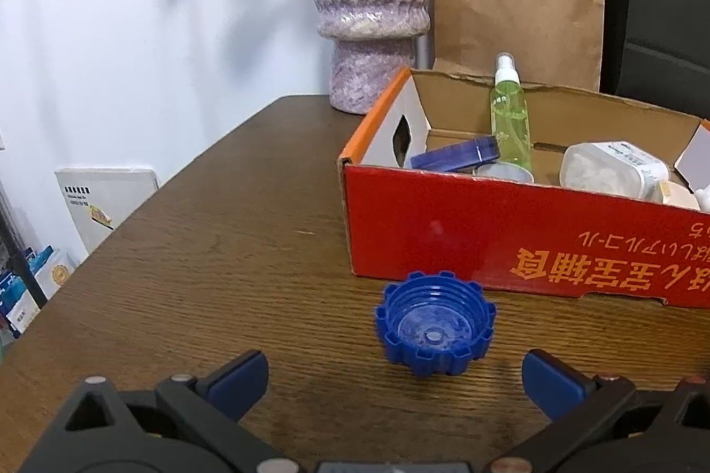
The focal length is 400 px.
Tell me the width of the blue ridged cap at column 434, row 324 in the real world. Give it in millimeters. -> Looks like 53 millimeters.
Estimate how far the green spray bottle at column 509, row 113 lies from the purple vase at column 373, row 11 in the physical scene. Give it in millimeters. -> 189 millimeters or so.
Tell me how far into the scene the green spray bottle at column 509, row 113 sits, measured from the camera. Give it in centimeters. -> The camera is 30.8 centimeters from the green spray bottle at column 509, row 113.
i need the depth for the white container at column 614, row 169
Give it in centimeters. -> The camera is 26.3 centimeters from the white container at column 614, row 169.
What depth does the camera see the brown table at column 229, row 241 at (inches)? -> 10.0 inches or so.
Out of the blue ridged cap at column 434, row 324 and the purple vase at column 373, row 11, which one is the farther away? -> The purple vase, I'd say.
